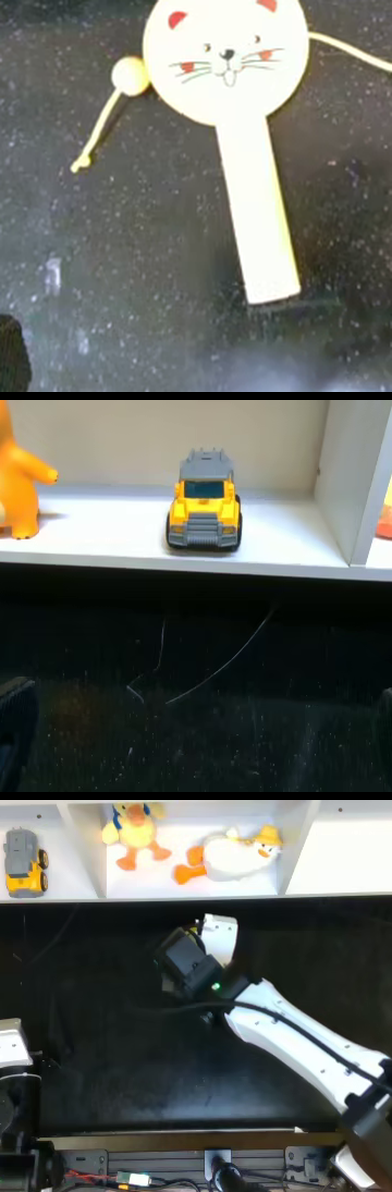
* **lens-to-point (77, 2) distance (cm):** 18.8
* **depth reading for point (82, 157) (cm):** 18.4
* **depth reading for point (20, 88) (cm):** 19.3
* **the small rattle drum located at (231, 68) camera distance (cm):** 16.1
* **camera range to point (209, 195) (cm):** 17.4
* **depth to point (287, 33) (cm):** 15.8
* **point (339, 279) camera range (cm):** 16.3
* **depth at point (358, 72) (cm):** 16.2
